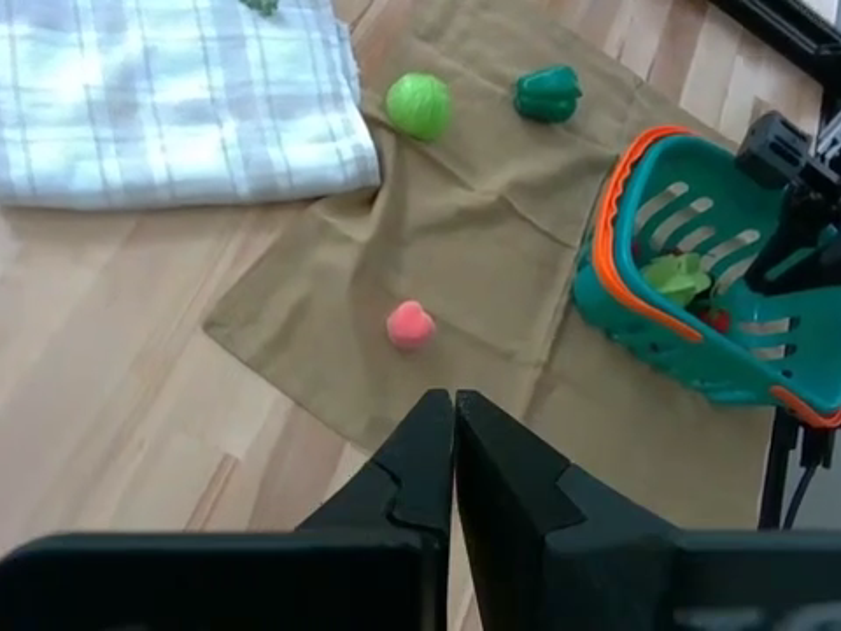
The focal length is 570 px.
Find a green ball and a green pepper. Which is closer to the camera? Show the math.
Green ball: at (419, 106), depth ≈ 43.0 cm
Green pepper: at (549, 90), depth ≈ 48.0 cm
Depths: 43.0 < 48.0
Closer: green ball
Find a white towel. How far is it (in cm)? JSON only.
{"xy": [158, 104], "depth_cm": 37.9}
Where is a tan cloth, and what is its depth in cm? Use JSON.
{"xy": [454, 239], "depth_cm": 44.8}
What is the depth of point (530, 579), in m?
0.06
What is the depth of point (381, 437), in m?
0.39
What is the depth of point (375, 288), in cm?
40.8
